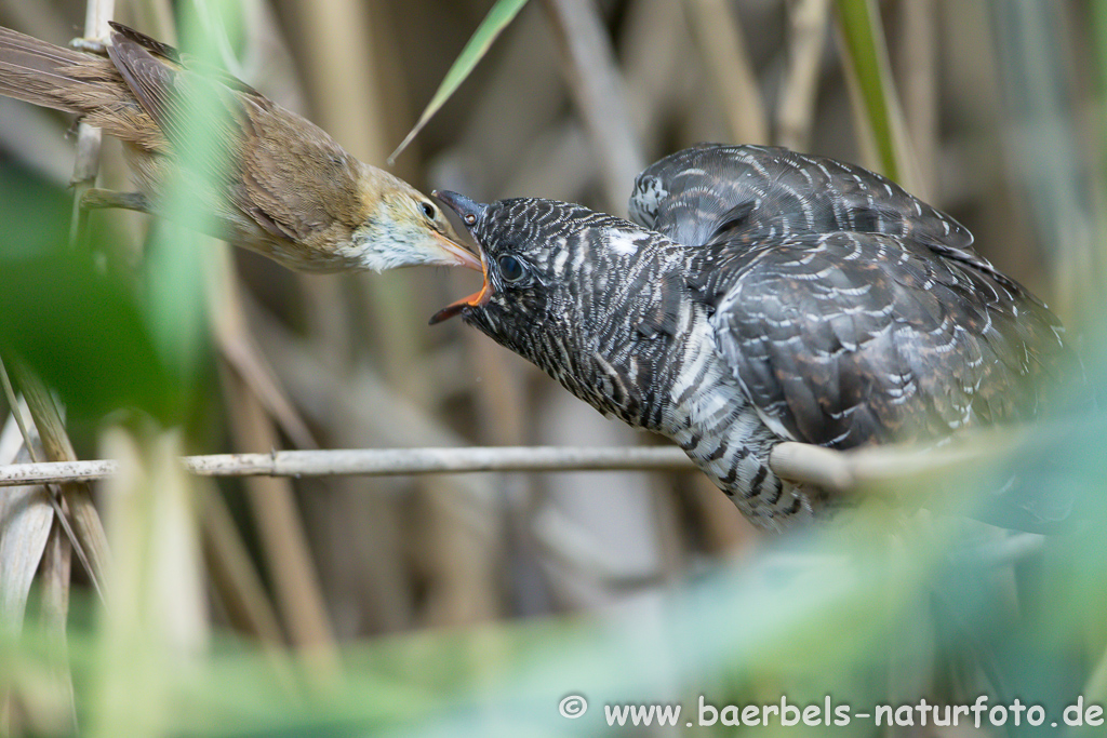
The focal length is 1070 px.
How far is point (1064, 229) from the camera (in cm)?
28.9
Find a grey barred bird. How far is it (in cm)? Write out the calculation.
Position in the image: (765, 314)
Endpoints: (487, 270), (1062, 359)
Size in pixels = √((1062 − 487)² + (359 − 270)²) = 582 px
Actual size ≈ 13.5 cm
Depth = focal length × actual size / size in pixels = 1070 × 13.5 / 582 = 24.8 cm
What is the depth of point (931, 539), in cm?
11.7
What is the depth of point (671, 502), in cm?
33.5
